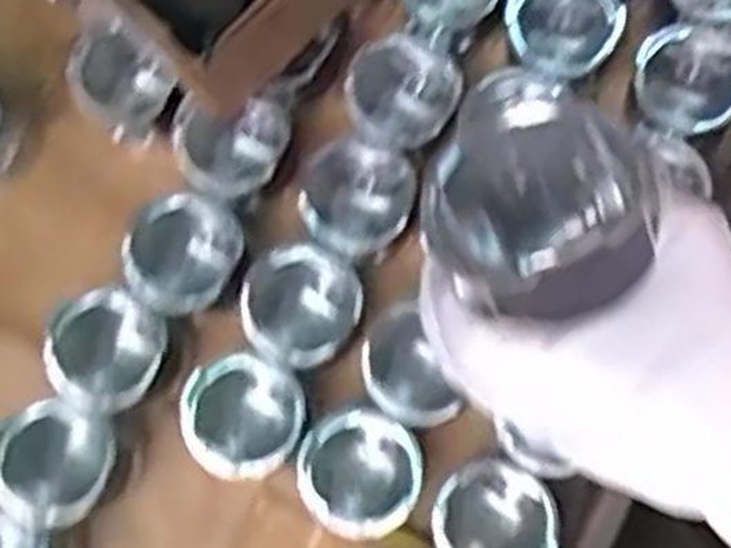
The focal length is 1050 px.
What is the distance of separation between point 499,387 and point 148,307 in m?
0.434

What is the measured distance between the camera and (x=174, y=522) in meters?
0.780

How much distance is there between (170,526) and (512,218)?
0.466 m

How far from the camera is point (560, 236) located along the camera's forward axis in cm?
41.2

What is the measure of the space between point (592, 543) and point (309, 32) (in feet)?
1.307

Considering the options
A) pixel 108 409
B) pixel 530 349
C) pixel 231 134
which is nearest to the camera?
pixel 530 349

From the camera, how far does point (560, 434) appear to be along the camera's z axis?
1.220 ft

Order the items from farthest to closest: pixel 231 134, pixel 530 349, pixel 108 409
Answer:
1. pixel 231 134
2. pixel 108 409
3. pixel 530 349

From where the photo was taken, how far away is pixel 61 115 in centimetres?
85.5

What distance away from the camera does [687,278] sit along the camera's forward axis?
35.0cm

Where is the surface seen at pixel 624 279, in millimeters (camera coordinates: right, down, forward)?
(90, 2, 359)

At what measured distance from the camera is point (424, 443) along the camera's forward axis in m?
0.751

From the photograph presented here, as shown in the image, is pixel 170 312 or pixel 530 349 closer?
pixel 530 349

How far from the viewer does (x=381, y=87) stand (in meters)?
0.817

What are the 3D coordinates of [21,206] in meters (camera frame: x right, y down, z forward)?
(-0.259, -0.051, 0.826)

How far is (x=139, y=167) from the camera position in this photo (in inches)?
32.40

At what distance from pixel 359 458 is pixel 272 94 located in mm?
275

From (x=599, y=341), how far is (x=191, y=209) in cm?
47.4

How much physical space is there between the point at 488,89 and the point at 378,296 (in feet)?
0.572

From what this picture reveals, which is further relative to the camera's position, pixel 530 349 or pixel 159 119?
pixel 159 119

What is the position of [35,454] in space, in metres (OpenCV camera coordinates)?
(-0.225, 0.124, 0.743)

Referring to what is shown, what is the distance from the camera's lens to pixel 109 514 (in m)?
0.770
